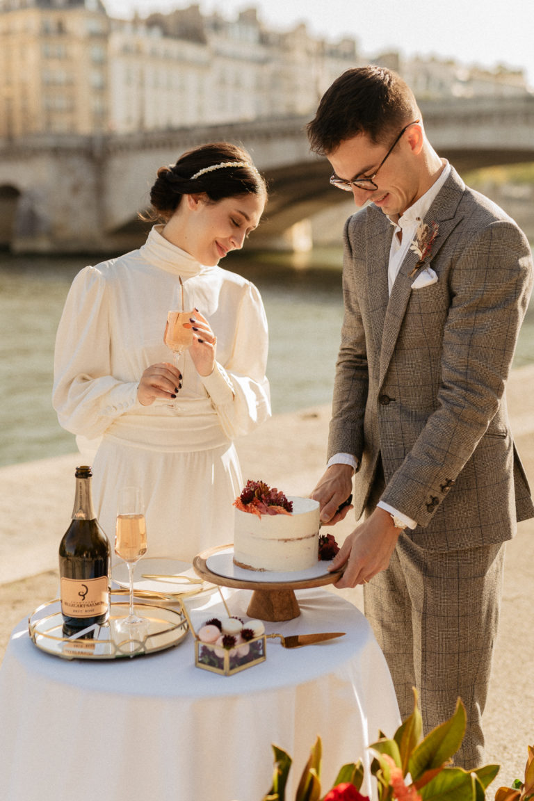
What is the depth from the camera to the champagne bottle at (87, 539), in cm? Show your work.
Edges: (82, 465), (82, 629)
Actual size parallel to the image plane ≈ 32.2 cm
Apparent size = 629 - 465 = 164 px
Focal length ≈ 920 px
Distance from the camera = focal length × actual size / apparent size = 920 × 32.2 / 164 = 180.6 cm
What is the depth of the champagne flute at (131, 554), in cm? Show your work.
Edges: (130, 485), (130, 624)
Actual size parallel to the image plane ≈ 27.0 cm
Apparent size = 624 - 485 = 139 px
Distance from the camera = focal length × actual size / apparent size = 920 × 27.0 / 139 = 178.7 cm
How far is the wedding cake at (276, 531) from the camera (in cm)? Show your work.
Edges: (262, 482), (262, 571)
Actual size parallel to the image plane ≈ 18.5 cm
Apparent size = 571 - 482 = 89 px
Distance from the camera = focal length × actual size / apparent size = 920 × 18.5 / 89 = 191.2 cm
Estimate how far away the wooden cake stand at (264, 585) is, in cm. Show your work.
Edges: (193, 560), (336, 583)
Actual size parallel to the image plane ≈ 31.0 cm
Apparent size = √((336 - 193)² + (583 - 560)²) = 145 px
Distance from the camera = focal length × actual size / apparent size = 920 × 31.0 / 145 = 196.7 cm
